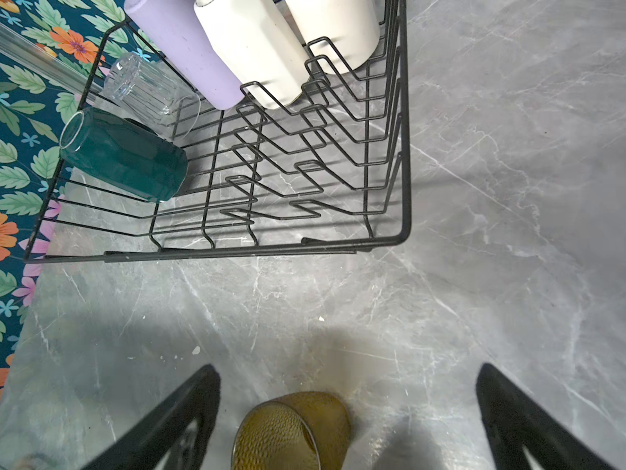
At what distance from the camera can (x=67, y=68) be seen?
67.1cm

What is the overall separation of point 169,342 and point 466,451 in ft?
1.169

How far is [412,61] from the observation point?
292 millimetres

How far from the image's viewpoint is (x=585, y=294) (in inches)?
6.83

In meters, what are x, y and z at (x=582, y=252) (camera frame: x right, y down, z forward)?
(0.205, 0.012, 0.179)

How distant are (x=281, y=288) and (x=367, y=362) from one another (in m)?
0.121

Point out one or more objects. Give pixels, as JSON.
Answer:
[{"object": "dish rack", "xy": [216, 251]}]

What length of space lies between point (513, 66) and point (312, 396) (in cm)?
33.9

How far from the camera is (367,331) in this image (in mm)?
247

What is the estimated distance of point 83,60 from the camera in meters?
0.646

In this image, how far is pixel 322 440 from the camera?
182 mm

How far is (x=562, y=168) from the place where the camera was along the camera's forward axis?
19.7 centimetres

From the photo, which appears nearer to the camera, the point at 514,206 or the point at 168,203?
the point at 514,206

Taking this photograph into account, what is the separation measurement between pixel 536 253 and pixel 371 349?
15.8 cm

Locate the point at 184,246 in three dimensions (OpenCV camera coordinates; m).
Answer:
(-0.184, 0.015, 0.406)

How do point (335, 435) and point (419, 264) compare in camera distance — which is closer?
point (335, 435)

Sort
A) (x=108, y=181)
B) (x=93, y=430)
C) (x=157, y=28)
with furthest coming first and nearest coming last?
1. (x=93, y=430)
2. (x=108, y=181)
3. (x=157, y=28)

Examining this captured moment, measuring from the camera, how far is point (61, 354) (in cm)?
49.4
